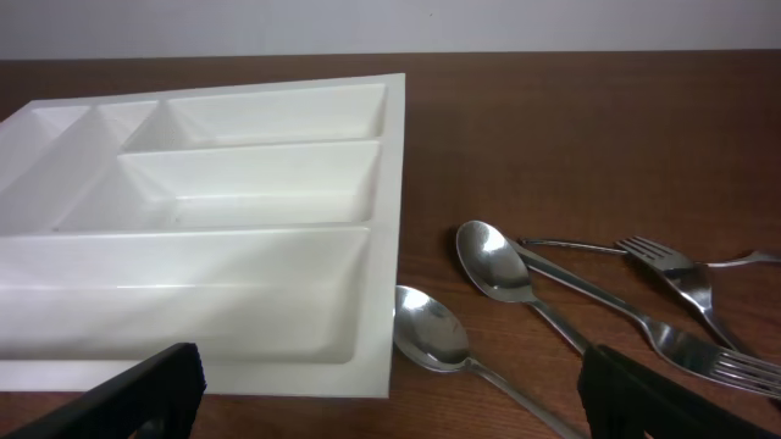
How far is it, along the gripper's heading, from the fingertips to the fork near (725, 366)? The fork near (725, 366): 0.097 m.
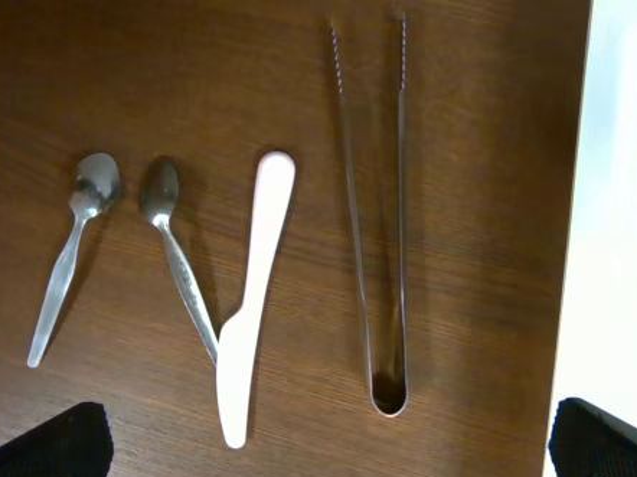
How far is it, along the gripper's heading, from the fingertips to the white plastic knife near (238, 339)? The white plastic knife near (238, 339): 0.158 m.
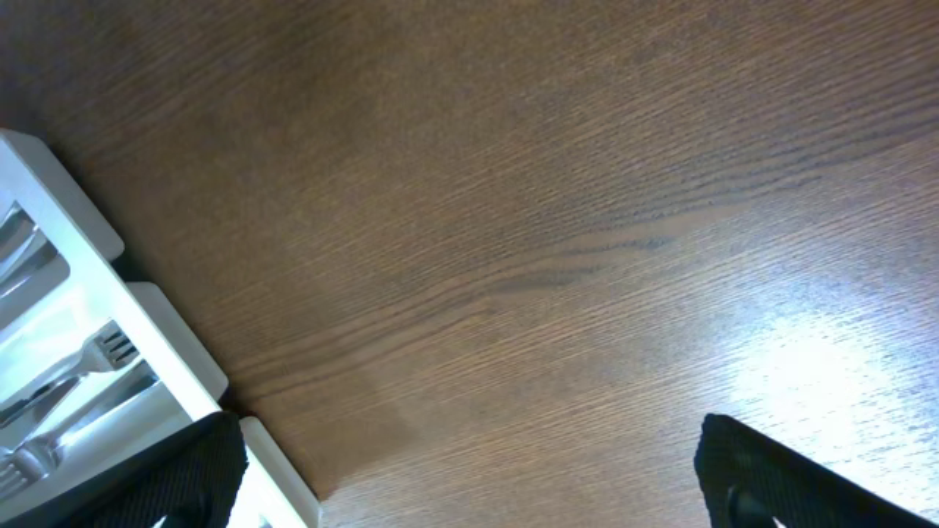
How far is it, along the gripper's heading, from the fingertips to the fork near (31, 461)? The fork near (31, 461): 0.169 m.
